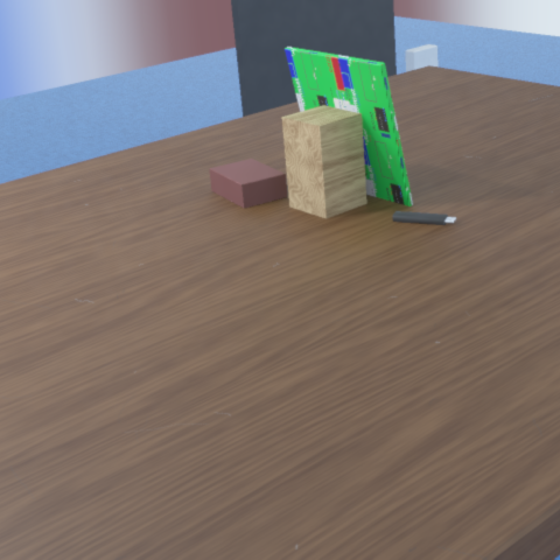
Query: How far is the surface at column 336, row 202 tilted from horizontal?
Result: 90 degrees
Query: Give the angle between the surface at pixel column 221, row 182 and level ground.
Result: 89 degrees
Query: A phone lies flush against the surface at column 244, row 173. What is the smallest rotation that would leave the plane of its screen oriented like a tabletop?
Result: 0 degrees
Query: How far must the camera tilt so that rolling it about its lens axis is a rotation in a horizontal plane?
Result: 67 degrees
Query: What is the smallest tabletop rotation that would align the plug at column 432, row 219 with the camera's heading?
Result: 65 degrees
